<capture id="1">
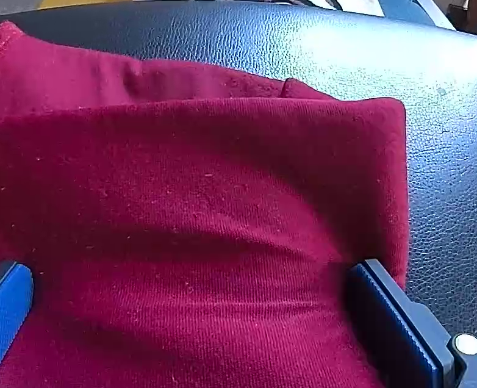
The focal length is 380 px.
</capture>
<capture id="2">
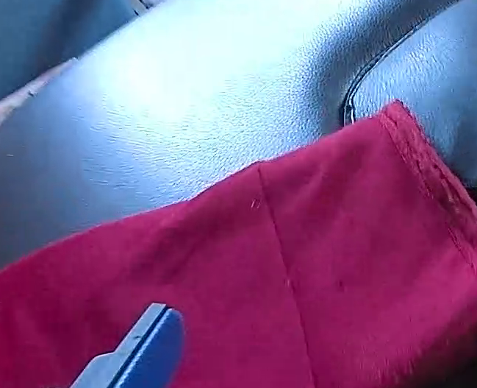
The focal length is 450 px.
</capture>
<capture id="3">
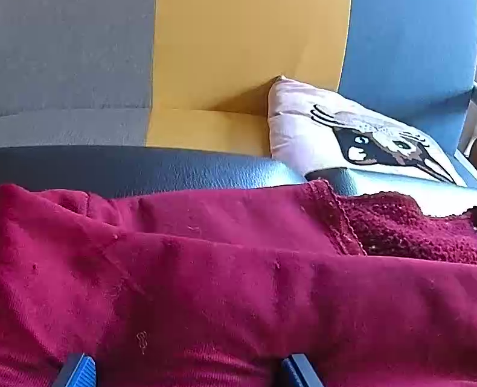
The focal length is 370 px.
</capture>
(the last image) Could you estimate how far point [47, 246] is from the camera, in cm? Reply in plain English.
Approximately 12 cm.
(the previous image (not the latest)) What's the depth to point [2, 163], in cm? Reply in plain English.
About 31 cm.
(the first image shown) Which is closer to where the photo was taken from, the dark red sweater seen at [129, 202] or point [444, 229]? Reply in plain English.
That's the dark red sweater seen at [129, 202].
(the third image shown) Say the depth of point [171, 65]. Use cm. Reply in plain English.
70 cm or so.
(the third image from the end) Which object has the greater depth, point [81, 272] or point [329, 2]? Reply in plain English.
Point [329, 2], I'd say.
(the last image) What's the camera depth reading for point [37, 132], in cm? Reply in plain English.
It's roughly 62 cm from the lens.
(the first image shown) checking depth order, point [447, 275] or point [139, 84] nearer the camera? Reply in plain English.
That would be point [447, 275].
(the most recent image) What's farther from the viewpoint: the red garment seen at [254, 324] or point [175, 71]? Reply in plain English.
The more distant is point [175, 71].
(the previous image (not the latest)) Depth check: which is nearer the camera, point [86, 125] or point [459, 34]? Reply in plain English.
Point [459, 34] is closest.
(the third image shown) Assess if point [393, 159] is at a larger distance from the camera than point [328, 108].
no
